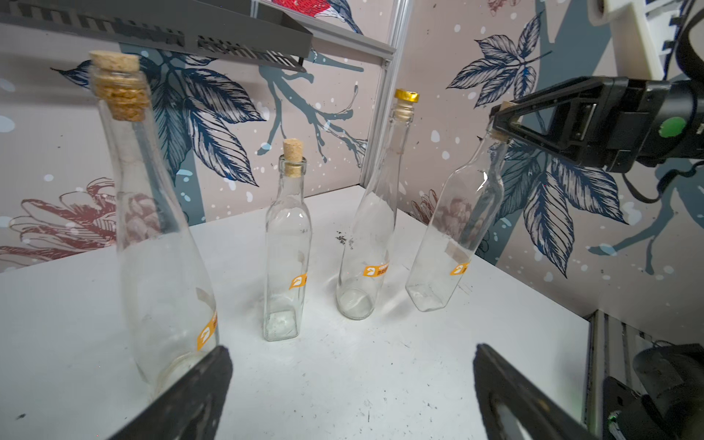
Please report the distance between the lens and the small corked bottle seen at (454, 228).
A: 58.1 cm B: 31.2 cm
B: 31.2 cm

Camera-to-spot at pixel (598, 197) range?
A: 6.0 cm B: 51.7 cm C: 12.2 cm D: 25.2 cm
B: 51.7 cm

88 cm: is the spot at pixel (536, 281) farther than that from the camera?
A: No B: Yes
A: No

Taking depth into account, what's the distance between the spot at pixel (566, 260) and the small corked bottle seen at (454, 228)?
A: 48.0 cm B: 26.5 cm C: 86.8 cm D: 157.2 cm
A: 48.0 cm

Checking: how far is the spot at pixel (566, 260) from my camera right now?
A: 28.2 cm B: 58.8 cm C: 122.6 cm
B: 58.8 cm

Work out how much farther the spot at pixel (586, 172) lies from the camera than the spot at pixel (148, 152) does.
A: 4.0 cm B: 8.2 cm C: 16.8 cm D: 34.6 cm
D: 34.6 cm

